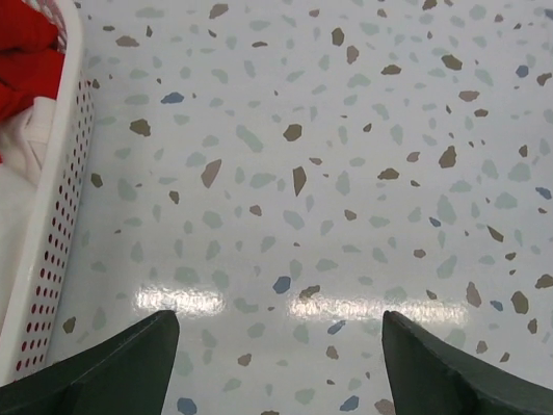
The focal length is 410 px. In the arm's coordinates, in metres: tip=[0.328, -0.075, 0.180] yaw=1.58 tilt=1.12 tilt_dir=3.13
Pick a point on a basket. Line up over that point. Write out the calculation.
Basket: pixel (31, 299)
Where the gripper would land: (274, 345)
Gap right in the image ≈ -0.138 m
Gap up in the image ≈ 0.019 m
Image right, in the arm's axes = (cos(yaw), sin(yaw)) = (cos(1.58), sin(1.58)) = (-0.009, 1.000)
Image up, in the arm's axes = (-sin(yaw), cos(yaw)) = (-1.000, -0.009)
Move = gap right × image right + gap up × image up = -0.138 × (-0.009, 1.000) + 0.019 × (-1.000, -0.009) = (-0.018, -0.138) m
New position = tip + move = (0.328, -0.075) + (-0.018, -0.138) = (0.310, -0.213) m
Distance to move = √((-0.018)² + (-0.138)²) = 0.139 m
Lined up already (within 0.02 m)? 0.139 ≥ 0.02, so no
